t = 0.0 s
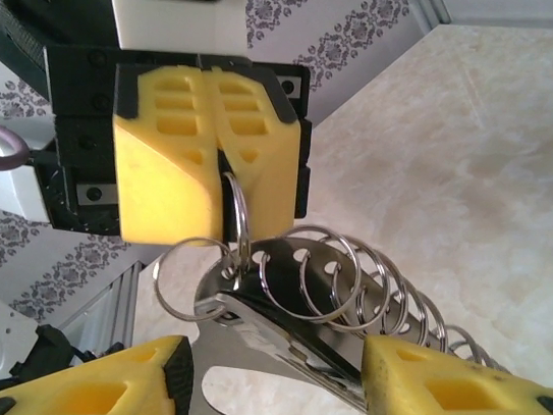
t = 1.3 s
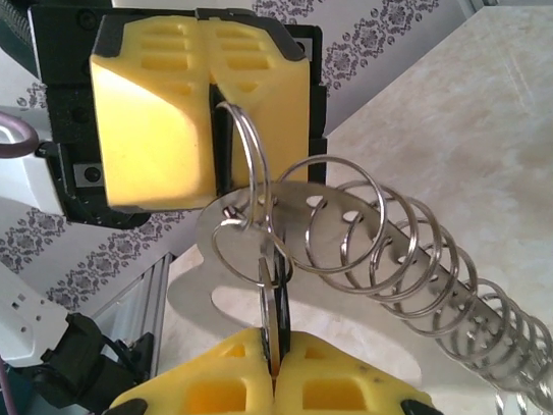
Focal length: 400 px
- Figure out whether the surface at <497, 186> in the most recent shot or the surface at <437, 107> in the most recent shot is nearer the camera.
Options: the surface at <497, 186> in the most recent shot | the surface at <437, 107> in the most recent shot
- the surface at <497, 186> in the most recent shot
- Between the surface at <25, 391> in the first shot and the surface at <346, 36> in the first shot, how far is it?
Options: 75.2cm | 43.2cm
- 75.2cm
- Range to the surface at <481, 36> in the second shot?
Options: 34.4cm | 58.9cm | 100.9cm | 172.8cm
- 58.9cm
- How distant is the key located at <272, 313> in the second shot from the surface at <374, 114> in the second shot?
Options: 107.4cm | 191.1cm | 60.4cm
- 60.4cm
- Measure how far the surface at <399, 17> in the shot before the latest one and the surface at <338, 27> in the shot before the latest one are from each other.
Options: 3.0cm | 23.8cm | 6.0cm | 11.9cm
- 11.9cm
